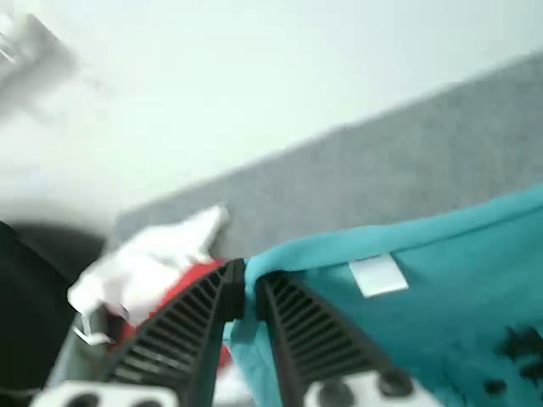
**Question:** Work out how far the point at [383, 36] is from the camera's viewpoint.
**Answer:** 39.3 centimetres

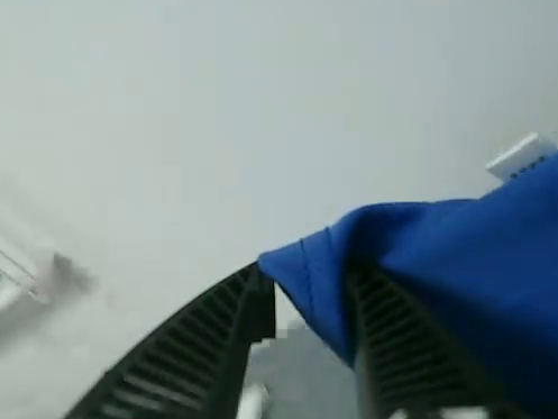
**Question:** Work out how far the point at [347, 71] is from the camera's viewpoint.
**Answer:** 49.8 centimetres

